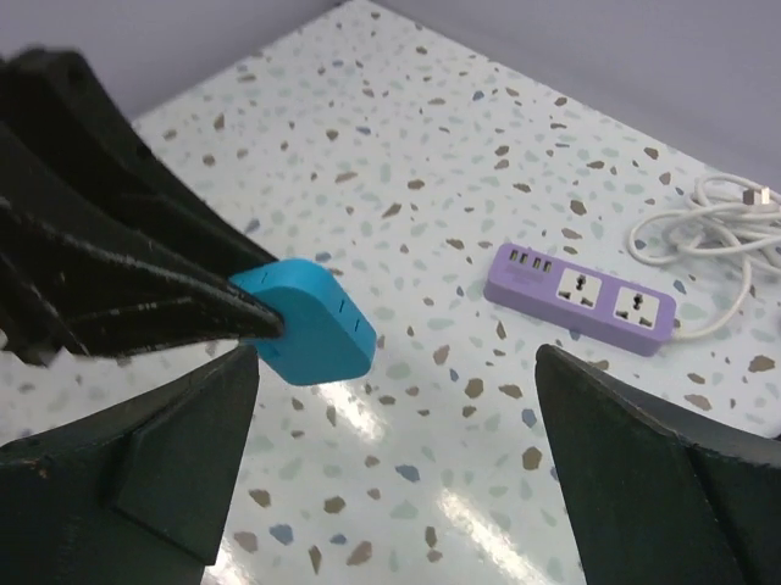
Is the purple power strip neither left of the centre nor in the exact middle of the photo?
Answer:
Yes.
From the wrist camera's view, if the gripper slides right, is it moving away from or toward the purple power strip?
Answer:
Toward.
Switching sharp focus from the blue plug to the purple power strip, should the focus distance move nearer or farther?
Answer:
Farther.
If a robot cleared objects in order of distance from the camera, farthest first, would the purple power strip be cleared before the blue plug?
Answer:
Yes.
